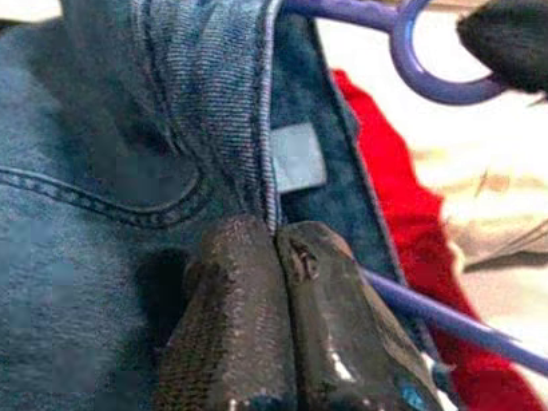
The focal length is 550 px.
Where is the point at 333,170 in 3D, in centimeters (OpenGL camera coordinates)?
(2.0, 1.2, -18.3)

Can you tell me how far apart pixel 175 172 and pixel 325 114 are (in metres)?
0.06

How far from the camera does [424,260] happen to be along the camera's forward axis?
28.0 centimetres

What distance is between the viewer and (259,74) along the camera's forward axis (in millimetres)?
111

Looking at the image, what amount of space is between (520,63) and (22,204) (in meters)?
0.13

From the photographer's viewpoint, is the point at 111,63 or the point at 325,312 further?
the point at 111,63

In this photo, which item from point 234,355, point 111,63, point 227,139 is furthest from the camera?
point 111,63

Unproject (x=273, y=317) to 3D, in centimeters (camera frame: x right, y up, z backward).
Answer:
(0.0, -1.4, -6.7)

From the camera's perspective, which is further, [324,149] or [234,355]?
[324,149]

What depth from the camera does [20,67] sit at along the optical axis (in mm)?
179

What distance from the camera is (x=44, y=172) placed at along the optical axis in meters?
0.14

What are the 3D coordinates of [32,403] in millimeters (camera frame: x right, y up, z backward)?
(-50, -41, -109)

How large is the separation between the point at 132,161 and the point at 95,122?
0.03 metres

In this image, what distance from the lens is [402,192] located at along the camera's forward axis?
1.067 feet

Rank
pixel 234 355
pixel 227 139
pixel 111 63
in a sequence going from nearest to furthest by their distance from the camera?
pixel 234 355 → pixel 227 139 → pixel 111 63

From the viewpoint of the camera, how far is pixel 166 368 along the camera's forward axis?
0.211 feet

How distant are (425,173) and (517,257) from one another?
8.0cm

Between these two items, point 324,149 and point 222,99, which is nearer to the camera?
point 222,99

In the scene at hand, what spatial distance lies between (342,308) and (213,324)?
0.02 meters

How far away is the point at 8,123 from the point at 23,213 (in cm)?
4.1

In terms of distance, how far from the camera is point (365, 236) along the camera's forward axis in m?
0.19

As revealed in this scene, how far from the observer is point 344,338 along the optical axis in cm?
6.4

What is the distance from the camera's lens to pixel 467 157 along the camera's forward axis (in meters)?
0.35
